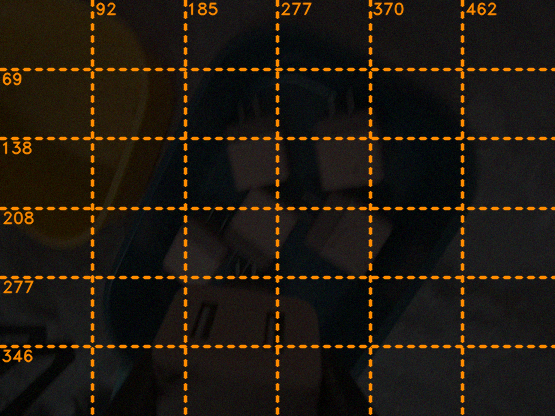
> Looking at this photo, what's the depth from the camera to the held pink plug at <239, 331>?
0.081 meters.
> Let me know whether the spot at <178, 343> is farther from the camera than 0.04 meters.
Yes.
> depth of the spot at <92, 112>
0.280 meters.
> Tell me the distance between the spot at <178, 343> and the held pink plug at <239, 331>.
0.015 meters.
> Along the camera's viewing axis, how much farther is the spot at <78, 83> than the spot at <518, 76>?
0.057 meters.
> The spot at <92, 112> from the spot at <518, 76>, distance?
0.335 meters.
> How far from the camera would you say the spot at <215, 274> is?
0.276 meters.
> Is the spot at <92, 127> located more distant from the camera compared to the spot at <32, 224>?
Yes.
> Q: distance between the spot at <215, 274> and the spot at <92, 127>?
0.172 meters.
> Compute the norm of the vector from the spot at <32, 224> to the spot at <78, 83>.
0.129 meters.
